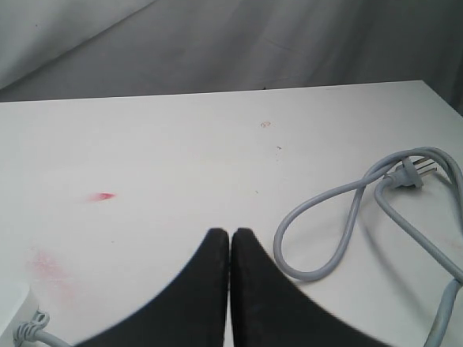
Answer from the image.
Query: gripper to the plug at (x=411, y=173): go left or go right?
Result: Right.
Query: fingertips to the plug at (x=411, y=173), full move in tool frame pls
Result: Right: 191 millimetres, down: 72 millimetres, forward: 269 millimetres.
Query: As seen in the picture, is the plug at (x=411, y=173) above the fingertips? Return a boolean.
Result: True.
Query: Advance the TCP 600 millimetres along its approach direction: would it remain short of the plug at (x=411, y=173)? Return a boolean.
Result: False
